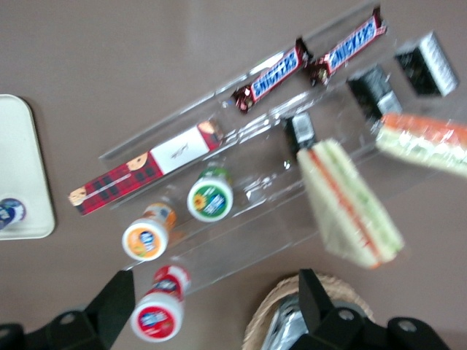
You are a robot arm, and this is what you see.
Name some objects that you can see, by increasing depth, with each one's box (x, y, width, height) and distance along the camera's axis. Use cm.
1. sandwich: [297, 139, 107, 129]; 28.7 cm
2. sandwich: [376, 113, 91, 63]; 30.3 cm
3. snickers bar: [395, 32, 64, 64]; 33.8 cm
4. snickers bar: [347, 65, 55, 55]; 34.2 cm
5. snickers bar: [307, 7, 80, 78]; 43.3 cm
6. snickers bar: [232, 38, 80, 75]; 44.2 cm
7. blue can: [0, 198, 26, 32]; 51.0 cm
8. white tray: [0, 95, 55, 145]; 51.5 cm
9. clear plastic tray: [101, 1, 345, 293]; 52.9 cm
10. woven basket: [242, 273, 132, 77]; 55.2 cm

